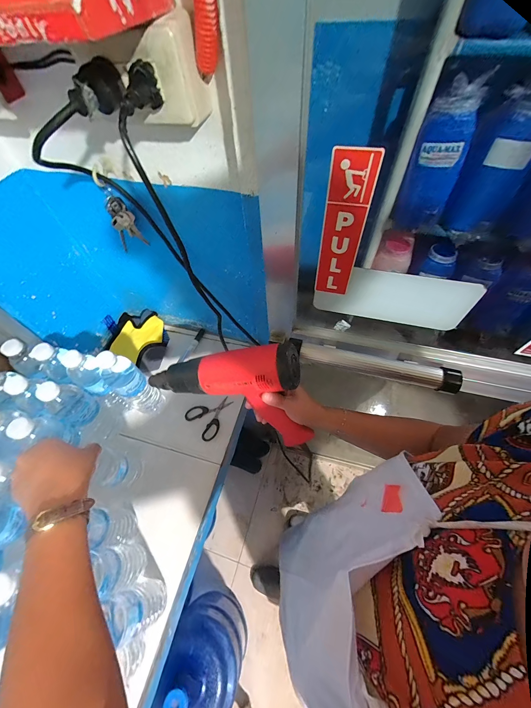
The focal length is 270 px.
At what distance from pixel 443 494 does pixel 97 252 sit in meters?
0.723

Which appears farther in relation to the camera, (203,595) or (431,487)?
(203,595)

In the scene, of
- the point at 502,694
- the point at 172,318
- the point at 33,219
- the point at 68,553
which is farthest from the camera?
the point at 172,318

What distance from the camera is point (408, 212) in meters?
1.210

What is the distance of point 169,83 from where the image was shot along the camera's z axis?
267 millimetres

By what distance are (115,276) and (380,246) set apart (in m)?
1.206

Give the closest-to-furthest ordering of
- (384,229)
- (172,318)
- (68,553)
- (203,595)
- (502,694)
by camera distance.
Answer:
(502,694) → (68,553) → (172,318) → (203,595) → (384,229)

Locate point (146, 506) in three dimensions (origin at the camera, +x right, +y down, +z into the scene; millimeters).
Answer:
(-234, 300, 528)

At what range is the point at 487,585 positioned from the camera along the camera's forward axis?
0.170m

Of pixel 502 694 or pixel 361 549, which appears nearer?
pixel 502 694

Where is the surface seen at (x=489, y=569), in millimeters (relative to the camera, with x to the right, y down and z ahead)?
(147, 141, 176)

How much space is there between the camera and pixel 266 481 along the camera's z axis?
1.326m

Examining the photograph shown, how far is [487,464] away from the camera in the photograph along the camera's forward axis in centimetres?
23.7

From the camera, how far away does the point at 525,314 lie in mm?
1395

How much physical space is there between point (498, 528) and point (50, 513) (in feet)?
1.243

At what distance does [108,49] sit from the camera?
0.844 ft

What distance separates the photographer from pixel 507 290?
1.317m

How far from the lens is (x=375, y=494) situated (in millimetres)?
298

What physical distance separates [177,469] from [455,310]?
58.3 centimetres

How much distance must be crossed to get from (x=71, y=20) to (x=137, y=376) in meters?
0.456

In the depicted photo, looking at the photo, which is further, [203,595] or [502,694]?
[203,595]

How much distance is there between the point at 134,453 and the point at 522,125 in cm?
145.4

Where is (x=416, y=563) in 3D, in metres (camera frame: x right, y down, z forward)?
(0.119, 0.164, 0.210)
